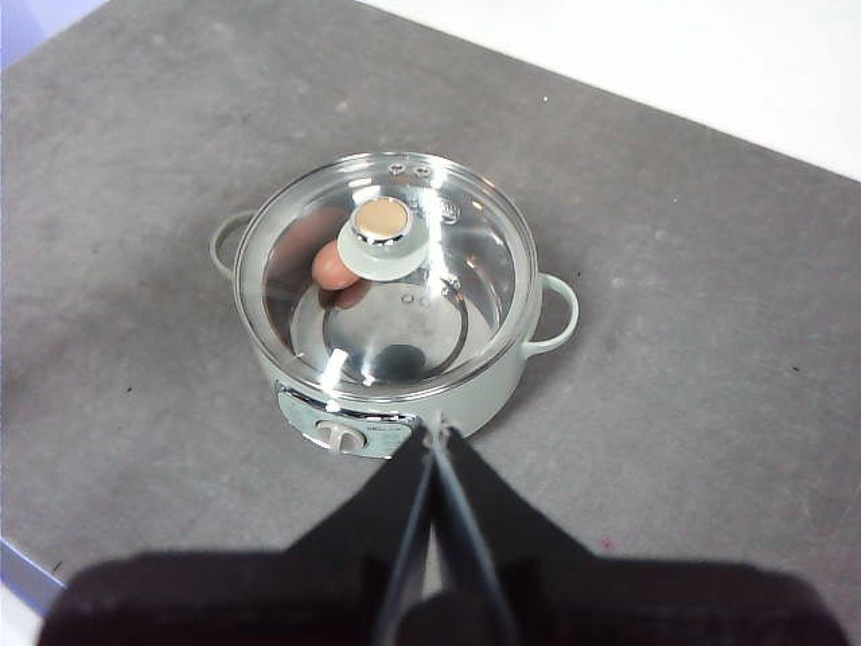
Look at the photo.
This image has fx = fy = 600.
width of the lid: 9.2 inches
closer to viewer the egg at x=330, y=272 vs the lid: the lid
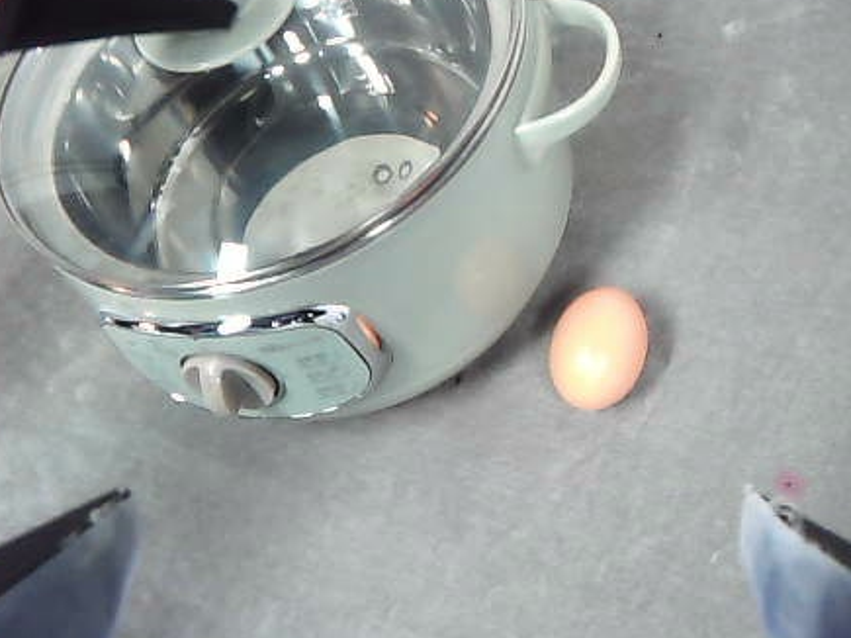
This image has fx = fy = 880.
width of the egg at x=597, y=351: 1.7 inches
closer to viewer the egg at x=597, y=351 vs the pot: the egg
